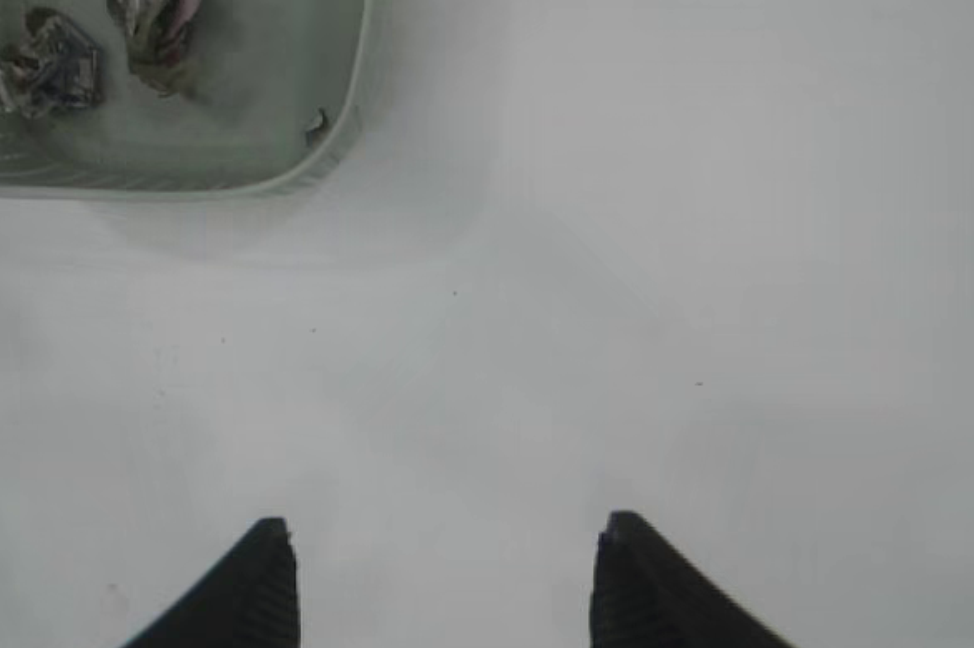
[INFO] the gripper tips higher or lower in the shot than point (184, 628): higher
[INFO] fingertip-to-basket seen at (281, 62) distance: 0.236 m
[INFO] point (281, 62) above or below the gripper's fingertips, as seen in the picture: above
